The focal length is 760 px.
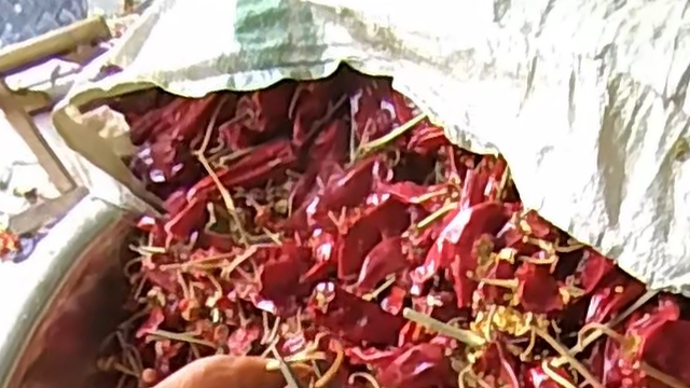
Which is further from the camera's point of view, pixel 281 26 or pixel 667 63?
pixel 281 26

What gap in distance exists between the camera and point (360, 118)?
2.108 feet

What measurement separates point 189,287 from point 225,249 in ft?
0.145

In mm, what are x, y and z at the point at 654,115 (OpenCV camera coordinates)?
(175, -45, 414)

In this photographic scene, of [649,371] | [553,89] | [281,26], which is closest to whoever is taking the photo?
[649,371]

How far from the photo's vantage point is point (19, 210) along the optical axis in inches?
43.76

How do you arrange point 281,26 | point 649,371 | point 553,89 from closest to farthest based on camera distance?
point 649,371
point 553,89
point 281,26

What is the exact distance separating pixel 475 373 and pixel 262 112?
0.924 ft

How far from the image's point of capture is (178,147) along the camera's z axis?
2.164 feet

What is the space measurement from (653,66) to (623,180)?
0.090 m

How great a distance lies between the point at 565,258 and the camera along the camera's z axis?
448mm

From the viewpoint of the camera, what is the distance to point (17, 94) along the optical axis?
109.7cm

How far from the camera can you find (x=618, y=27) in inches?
18.89

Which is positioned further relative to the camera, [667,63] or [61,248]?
[61,248]

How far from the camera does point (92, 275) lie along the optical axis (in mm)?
694

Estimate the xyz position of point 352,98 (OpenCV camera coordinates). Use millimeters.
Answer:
(9, -77, 644)

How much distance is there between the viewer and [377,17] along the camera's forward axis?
526mm

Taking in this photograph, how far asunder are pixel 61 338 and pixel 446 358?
36.5cm

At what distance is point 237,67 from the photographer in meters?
0.625

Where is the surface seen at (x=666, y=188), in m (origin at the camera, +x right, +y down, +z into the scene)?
(0.177, -0.005, 0.399)

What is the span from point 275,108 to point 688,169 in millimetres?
343

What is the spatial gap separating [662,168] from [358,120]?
293mm
